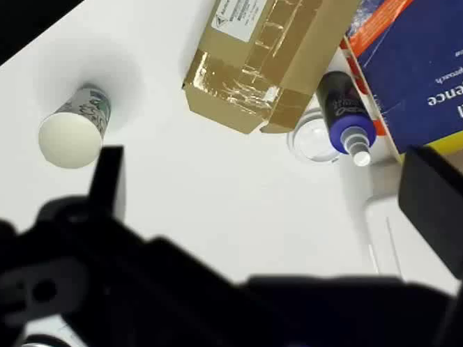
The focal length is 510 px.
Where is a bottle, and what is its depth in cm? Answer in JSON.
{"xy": [348, 121], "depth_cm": 56.7}
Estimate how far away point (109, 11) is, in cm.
69.5
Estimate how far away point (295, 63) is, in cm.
63.1
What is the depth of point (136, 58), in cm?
71.7
